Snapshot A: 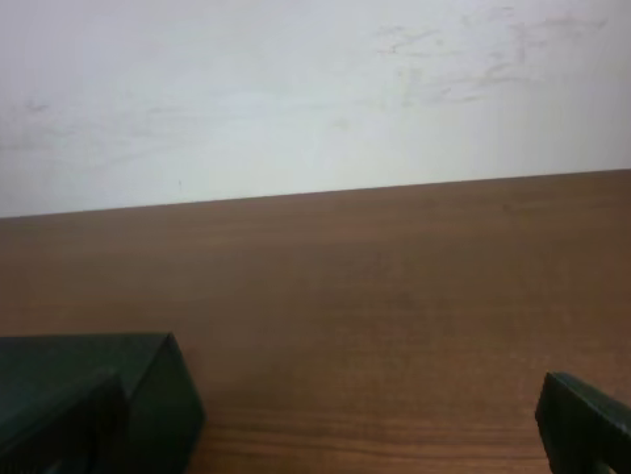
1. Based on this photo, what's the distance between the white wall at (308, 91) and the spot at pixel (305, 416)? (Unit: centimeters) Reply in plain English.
Somewhere around 43.1 cm.
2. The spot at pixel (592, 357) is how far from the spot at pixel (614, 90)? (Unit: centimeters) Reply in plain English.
Just about 39.1 cm.
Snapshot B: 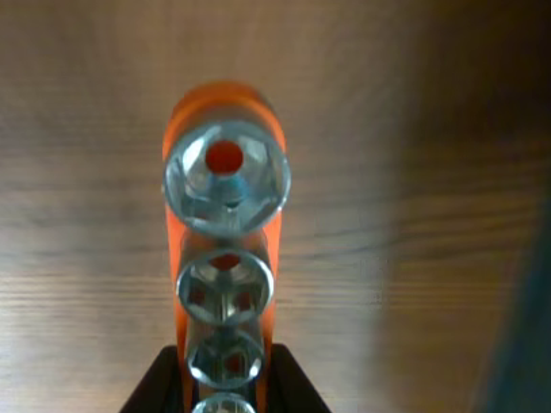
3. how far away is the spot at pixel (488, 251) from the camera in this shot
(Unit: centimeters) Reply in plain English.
14.1 cm.
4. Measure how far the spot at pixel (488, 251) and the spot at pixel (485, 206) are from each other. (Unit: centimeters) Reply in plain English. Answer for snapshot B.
About 1.5 cm, straight-line.
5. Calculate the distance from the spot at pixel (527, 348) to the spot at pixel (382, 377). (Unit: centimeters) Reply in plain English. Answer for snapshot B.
Around 4.6 cm.
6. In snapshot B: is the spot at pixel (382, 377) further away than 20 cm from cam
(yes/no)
no
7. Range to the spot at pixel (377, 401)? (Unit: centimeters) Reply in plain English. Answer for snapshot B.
It's 16.0 cm away.
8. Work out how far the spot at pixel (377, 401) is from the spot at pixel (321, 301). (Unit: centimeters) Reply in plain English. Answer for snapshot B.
Around 4.9 cm, point to point.
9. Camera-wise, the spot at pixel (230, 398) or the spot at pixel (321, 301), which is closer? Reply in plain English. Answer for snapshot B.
That's the spot at pixel (230, 398).
